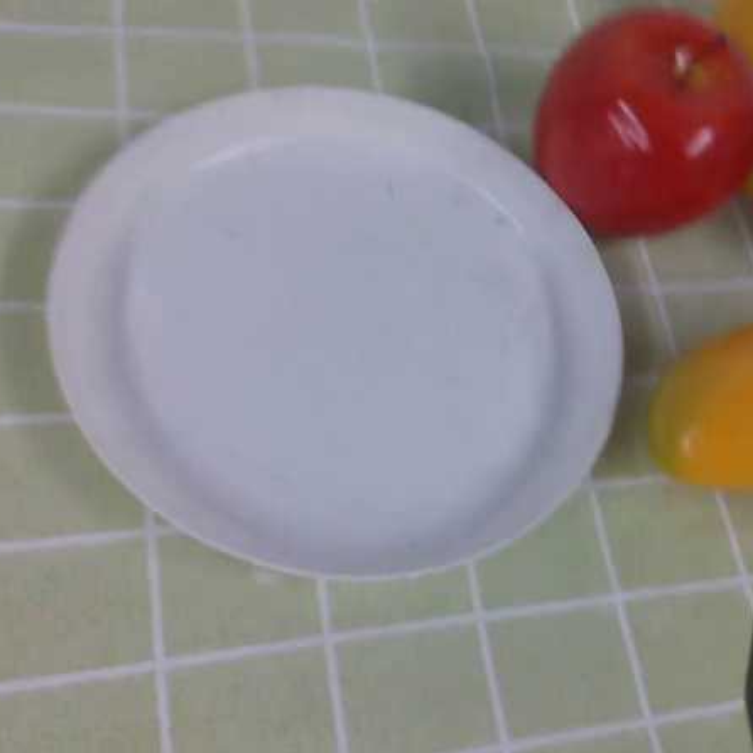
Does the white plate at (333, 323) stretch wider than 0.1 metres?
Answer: yes
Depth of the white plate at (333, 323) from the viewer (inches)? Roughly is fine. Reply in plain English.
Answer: The estimated depth of the white plate at (333, 323) from the camera is 14 inches.
